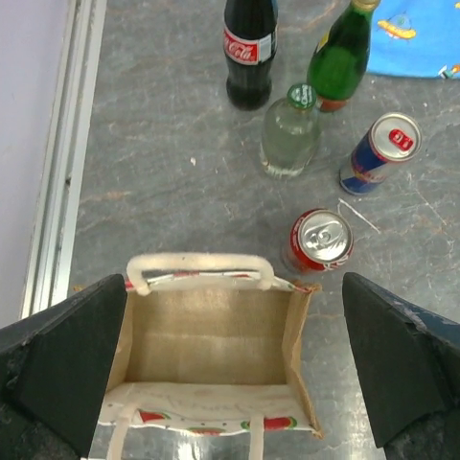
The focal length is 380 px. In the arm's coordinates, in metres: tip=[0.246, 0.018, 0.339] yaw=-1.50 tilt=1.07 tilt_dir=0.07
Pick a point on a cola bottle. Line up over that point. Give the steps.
Cola bottle: pixel (249, 19)
Going straight down, the gripper lands at: (236, 294)
Gap right in the image ≈ 0.015 m
Gap up in the image ≈ 0.254 m
Image right, in the arm's axes = (cos(yaw), sin(yaw)) = (cos(-1.50), sin(-1.50)) = (0.071, -0.997)
Image up, in the arm's axes = (-sin(yaw), cos(yaw)) = (0.997, 0.071)
Move = gap right × image right + gap up × image up = 0.015 × (0.071, -0.997) + 0.254 × (0.997, 0.071) = (0.254, 0.003) m
Target = tip + move = (0.246, 0.018) + (0.254, 0.003) = (0.500, 0.021) m
Length of the move = √(0.254² + 0.003²) = 0.254 m
Lined up already (within 0.02 m)? 0.254 ≥ 0.02, so no
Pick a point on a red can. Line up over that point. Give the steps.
Red can: pixel (320, 243)
Going straight down, the gripper lands at: (236, 294)
Gap right in the image ≈ 0.084 m
Gap up in the image ≈ 0.046 m
Image right, in the arm's axes = (cos(yaw), sin(yaw)) = (cos(-1.50), sin(-1.50)) = (0.071, -0.997)
Image up, in the arm's axes = (-sin(yaw), cos(yaw)) = (0.997, 0.071)
Move = gap right × image right + gap up × image up = 0.084 × (0.071, -0.997) + 0.046 × (0.997, 0.071) = (0.052, -0.080) m
Target = tip + move = (0.246, 0.018) + (0.052, -0.080) = (0.298, -0.062) m
Length of the move = √(0.052² + (-0.080)²) = 0.095 m
Lined up already (within 0.02 m)? 0.095 ≥ 0.02, so no
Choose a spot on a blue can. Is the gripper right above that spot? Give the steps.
Blue can: pixel (392, 141)
Going straight down, the gripper lands at: (236, 294)
Gap right in the image ≈ 0.156 m
Gap up in the image ≈ 0.145 m
Image right, in the arm's axes = (cos(yaw), sin(yaw)) = (cos(-1.50), sin(-1.50)) = (0.071, -0.997)
Image up, in the arm's axes = (-sin(yaw), cos(yaw)) = (0.997, 0.071)
Move = gap right × image right + gap up × image up = 0.156 × (0.071, -0.997) + 0.145 × (0.997, 0.071) = (0.156, -0.145) m
Target = tip + move = (0.246, 0.018) + (0.156, -0.145) = (0.402, -0.127) m
Length of the move = √(0.156² + (-0.145)²) = 0.213 m
Lined up (within 0.02 m)? 0.213 ≥ 0.02, so no
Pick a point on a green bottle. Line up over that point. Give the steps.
Green bottle: pixel (339, 61)
Going straight down, the gripper lands at: (236, 294)
Gap right in the image ≈ 0.118 m
Gap up in the image ≈ 0.253 m
Image right, in the arm's axes = (cos(yaw), sin(yaw)) = (cos(-1.50), sin(-1.50)) = (0.071, -0.997)
Image up, in the arm's axes = (-sin(yaw), cos(yaw)) = (0.997, 0.071)
Move = gap right × image right + gap up × image up = 0.118 × (0.071, -0.997) + 0.253 × (0.997, 0.071) = (0.261, -0.100) m
Target = tip + move = (0.246, 0.018) + (0.261, -0.100) = (0.507, -0.082) m
Length of the move = √(0.261² + (-0.100)²) = 0.280 m
Lined up already (within 0.02 m)? 0.280 ≥ 0.02, so no
